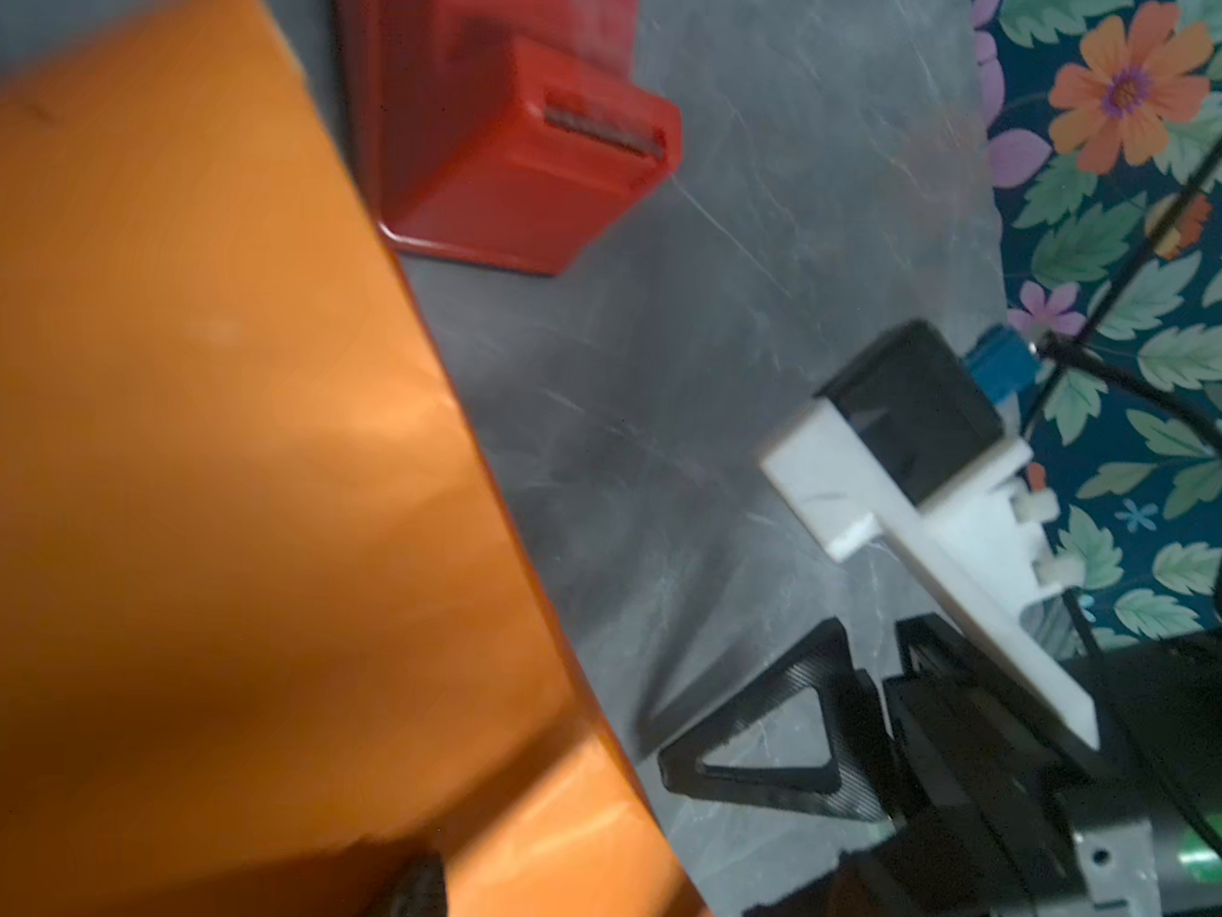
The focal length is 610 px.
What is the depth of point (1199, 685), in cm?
12.8
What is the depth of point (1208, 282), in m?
0.426
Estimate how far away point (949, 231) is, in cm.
38.9
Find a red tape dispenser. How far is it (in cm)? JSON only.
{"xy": [511, 140], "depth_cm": 11.7}
